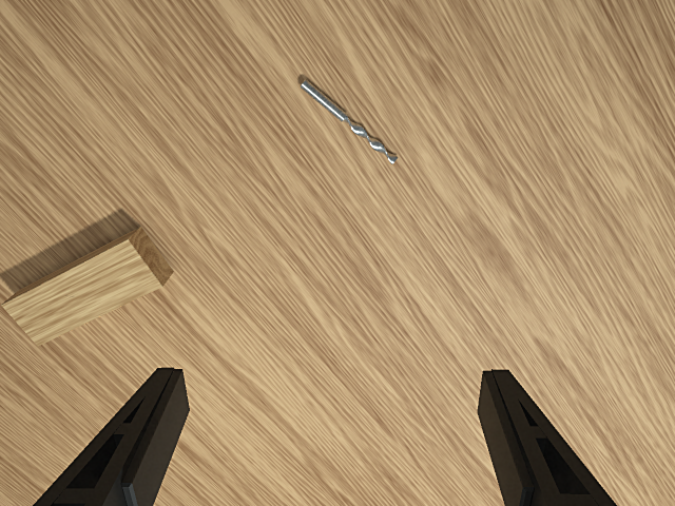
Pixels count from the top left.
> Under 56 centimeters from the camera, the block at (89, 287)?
Yes.
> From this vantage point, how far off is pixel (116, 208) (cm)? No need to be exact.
35
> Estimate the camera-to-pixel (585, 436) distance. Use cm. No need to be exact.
41
